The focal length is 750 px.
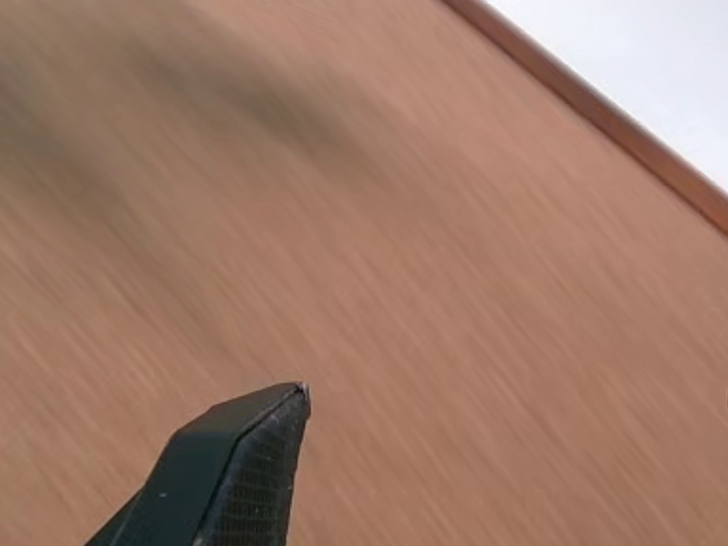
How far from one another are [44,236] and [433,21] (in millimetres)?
219

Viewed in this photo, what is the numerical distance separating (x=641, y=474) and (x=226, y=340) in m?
0.12

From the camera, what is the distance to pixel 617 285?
250 mm

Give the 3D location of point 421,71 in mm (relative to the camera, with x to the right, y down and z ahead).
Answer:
(26, -89, 340)

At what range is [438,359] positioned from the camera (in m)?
0.22

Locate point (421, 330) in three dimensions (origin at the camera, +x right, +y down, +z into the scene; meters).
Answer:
(0.018, 0.018, 0.228)

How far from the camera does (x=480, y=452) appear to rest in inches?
7.80

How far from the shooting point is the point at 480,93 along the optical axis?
33.2 centimetres

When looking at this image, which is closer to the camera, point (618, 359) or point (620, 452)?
point (620, 452)

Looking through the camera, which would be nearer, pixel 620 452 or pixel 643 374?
pixel 620 452

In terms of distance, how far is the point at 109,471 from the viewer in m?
0.19

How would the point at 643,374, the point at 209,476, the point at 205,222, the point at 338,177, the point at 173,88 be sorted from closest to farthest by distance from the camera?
the point at 209,476 < the point at 643,374 < the point at 205,222 < the point at 338,177 < the point at 173,88

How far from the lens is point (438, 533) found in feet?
0.59

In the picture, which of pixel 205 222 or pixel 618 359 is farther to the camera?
pixel 205 222

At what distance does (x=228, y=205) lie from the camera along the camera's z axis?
26.1 cm

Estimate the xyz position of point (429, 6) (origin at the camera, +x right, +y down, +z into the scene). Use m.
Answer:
(0.034, -0.134, 0.387)

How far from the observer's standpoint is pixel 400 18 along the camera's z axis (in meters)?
0.37

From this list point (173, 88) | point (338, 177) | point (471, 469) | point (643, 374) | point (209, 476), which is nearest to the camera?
point (209, 476)

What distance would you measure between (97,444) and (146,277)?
5.9cm

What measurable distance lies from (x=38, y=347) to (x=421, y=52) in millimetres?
219

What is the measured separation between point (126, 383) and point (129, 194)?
7.9 centimetres

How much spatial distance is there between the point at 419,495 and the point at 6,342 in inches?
4.73

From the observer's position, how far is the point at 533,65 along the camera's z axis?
35.4 cm
